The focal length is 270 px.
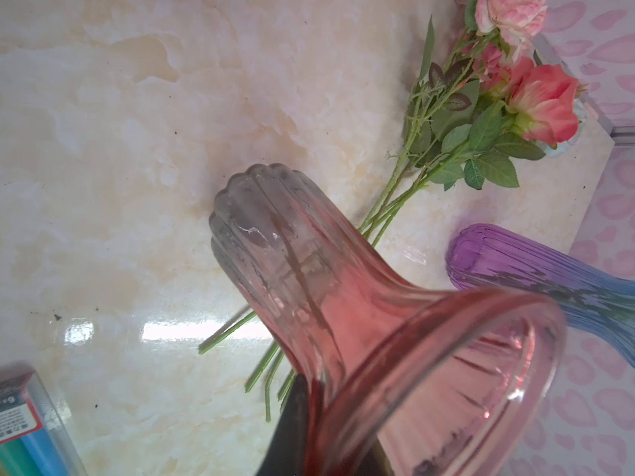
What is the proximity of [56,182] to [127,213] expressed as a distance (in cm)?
4.6

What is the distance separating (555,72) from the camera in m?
0.280

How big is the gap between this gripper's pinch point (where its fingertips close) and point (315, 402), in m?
0.018

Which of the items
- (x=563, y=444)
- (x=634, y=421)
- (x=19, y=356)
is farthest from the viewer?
(x=563, y=444)

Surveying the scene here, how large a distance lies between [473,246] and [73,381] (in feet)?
1.540

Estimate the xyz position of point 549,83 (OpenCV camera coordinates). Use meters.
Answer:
(0.245, -0.152, 0.280)

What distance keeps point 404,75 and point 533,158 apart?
0.170 meters

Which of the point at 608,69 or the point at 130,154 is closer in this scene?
the point at 130,154

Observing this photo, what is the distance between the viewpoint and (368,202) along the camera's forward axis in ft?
1.061

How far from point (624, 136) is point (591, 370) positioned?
19.30 inches

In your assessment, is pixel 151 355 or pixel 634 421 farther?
pixel 634 421

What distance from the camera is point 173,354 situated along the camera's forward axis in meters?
0.263

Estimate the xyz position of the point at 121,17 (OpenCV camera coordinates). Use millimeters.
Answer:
(-137, -144, 186)

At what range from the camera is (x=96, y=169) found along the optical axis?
0.660ft

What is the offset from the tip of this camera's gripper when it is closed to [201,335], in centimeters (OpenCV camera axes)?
(-11.8, 4.2, 17.7)

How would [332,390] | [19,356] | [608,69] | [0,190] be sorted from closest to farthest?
[332,390] → [0,190] → [19,356] → [608,69]

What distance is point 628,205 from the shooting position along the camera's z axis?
1.925 ft

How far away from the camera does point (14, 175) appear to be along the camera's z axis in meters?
0.182

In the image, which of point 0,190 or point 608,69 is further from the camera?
point 608,69

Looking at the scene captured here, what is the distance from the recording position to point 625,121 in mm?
562

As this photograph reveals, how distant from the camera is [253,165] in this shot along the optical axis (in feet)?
0.810

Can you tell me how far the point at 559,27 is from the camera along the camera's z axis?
1.277 ft

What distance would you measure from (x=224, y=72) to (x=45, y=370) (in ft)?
0.895

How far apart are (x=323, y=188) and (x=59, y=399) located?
0.973 feet

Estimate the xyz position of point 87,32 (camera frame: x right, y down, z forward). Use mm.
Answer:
(-156, -130, 180)

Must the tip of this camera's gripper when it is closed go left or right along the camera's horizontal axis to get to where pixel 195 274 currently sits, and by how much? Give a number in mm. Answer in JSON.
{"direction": "left", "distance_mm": 115}

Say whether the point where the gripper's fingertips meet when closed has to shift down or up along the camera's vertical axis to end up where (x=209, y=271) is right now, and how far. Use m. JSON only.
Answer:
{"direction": "up", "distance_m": 0.021}
